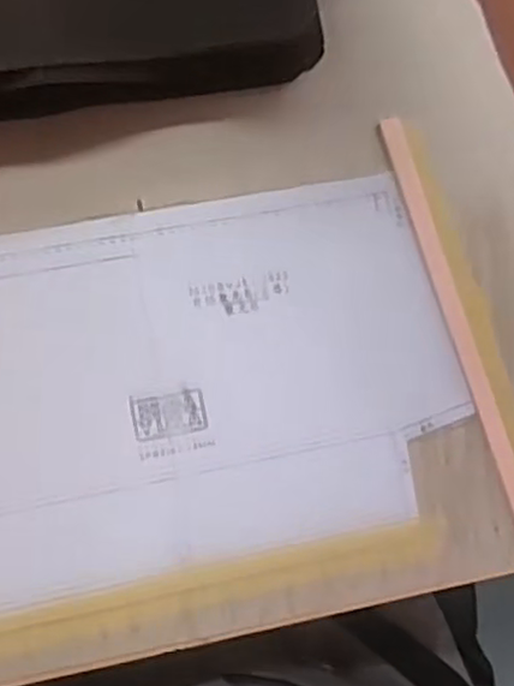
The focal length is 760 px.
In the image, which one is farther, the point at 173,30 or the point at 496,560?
the point at 496,560

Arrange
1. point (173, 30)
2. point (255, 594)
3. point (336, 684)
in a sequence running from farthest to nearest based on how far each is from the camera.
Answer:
point (336, 684) → point (255, 594) → point (173, 30)

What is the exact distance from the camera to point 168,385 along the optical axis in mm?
349

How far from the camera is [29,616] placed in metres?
0.332

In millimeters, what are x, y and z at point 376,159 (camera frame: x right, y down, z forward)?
(57, -88, 370)

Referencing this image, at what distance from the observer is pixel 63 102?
32.1cm

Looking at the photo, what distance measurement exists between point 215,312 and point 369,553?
0.137 meters

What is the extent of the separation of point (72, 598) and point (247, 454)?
10.2cm

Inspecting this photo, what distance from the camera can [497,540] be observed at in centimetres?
37.4

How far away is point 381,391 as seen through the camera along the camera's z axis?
0.367m

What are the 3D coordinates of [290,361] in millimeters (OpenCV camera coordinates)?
(15, 9, 360)

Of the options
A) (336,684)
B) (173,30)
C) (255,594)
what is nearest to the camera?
(173,30)

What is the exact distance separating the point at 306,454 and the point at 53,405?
120mm

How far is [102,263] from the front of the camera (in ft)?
1.124

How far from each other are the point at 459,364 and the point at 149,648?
0.648 ft

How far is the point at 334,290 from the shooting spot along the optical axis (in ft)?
1.193

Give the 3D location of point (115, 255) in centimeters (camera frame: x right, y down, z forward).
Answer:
(-6.4, -4.0, 34.4)

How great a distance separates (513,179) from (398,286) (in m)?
0.080

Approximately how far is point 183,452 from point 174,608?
0.071 meters

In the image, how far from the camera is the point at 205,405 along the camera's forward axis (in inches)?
13.81

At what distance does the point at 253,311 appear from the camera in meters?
0.356

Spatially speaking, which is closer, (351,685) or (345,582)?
(345,582)
